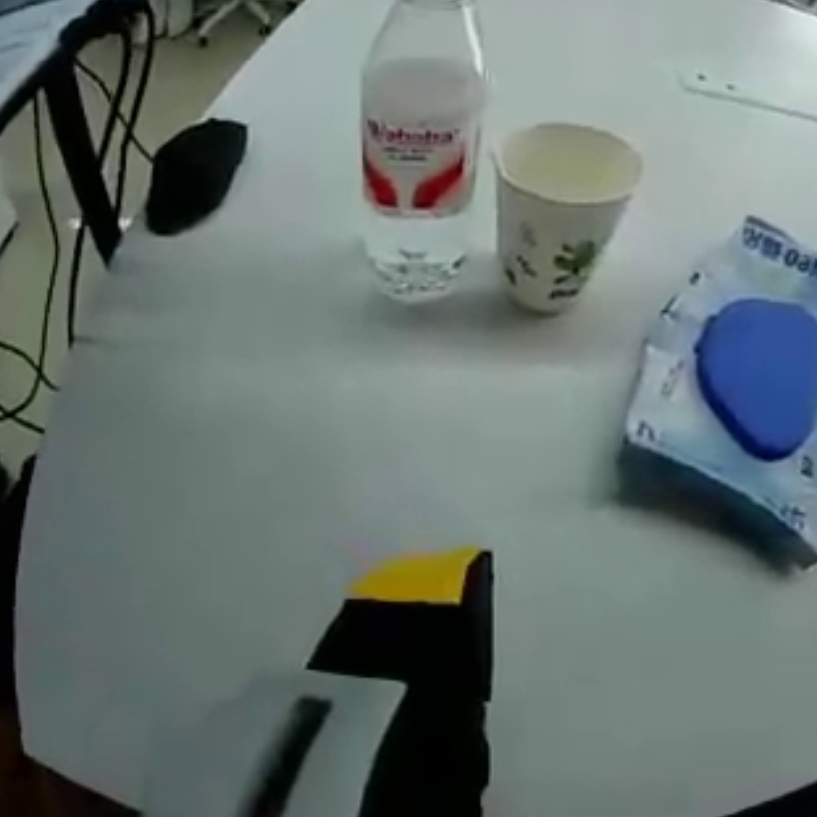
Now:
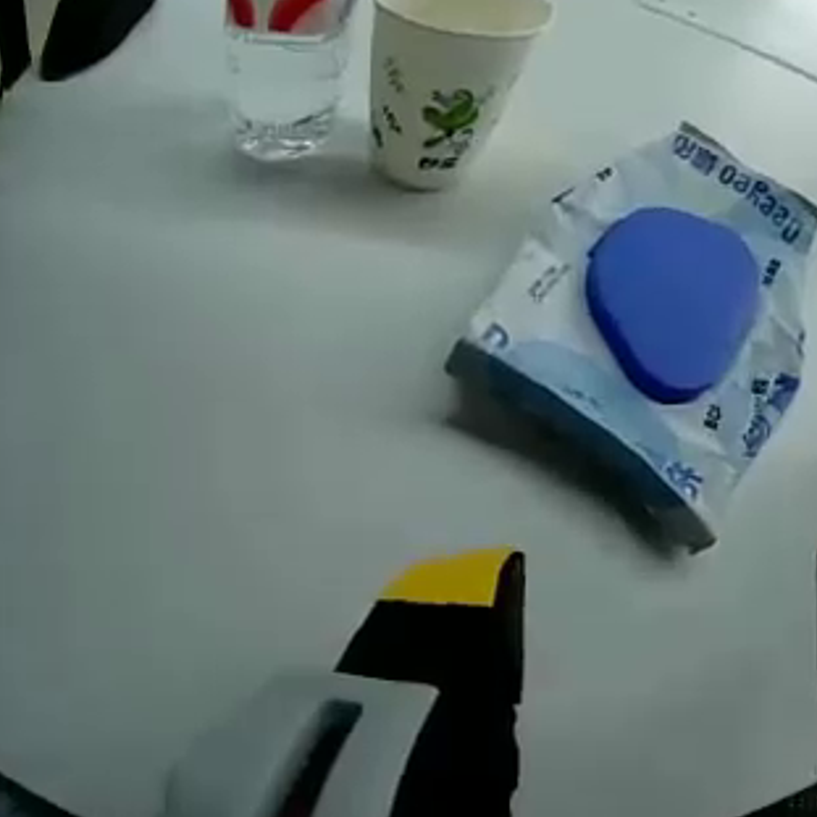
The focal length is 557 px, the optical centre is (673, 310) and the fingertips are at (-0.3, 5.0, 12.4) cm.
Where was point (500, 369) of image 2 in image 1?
[657, 459]
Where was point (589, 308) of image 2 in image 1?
[704, 395]
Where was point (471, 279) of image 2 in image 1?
[609, 385]
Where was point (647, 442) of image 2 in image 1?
[764, 493]
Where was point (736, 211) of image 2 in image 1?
[802, 288]
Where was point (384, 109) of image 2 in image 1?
[518, 257]
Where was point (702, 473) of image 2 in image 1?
[804, 509]
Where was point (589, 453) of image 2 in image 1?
[722, 507]
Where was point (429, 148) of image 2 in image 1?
[558, 283]
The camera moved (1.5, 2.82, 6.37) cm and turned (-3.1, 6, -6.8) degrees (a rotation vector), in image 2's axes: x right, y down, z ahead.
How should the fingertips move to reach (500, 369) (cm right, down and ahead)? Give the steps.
Same point in image 1: (657, 459)
Lens distortion: too large to triangulate
Estimated depth ≈ 15.9 cm
Right of the camera ≈ -5.1 cm
Down from the camera ≈ 1.7 cm
Offset = (right, down, depth) − fingertips = (-5.1, 1.7, 15.9) − (-0.3, 5.0, 12.4) = (-4.8, -3.3, 3.5) cm
If I closed now, would that point be between the fingertips? no
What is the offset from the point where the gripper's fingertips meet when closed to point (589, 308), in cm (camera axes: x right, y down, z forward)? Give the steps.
Same point in image 1: (704, 395)
Lens distortion: small
Corrected for the turn = (704, 395) rotated by (3.1, -6, 6.8) degrees = (637, 364)
Shift in y = 364 − 308 = 56 px
Pixels from centre = 364 − 310 = 54 px
Depth = (focal length × move down − pixels from centre × move ahead) ÷ shift = (557 × 2.82 − 54 × 6.37) ÷ 56 = (1570.74 − 343.98) ÷ 56 = 1226.76 ÷ 56 = 21.9 cm
Right of the camera = (x − centre x) × depth ÷ focal length = (589 − 673) × 21.9 ÷ 557 = -3.3 cm
Down from the camera = (y − centre y) × depth ÷ focal length = (308 − 310) × 21.9 ÷ 557 = -0.1 cm
Offset = (right, down, depth) − fingertips = (-3.3, -0.1, 21.9) − (-0.3, 5.0, 12.4) = (-3.0, -5.1, 9.5) cm
If I closed now, would that point be between the fingertips? no
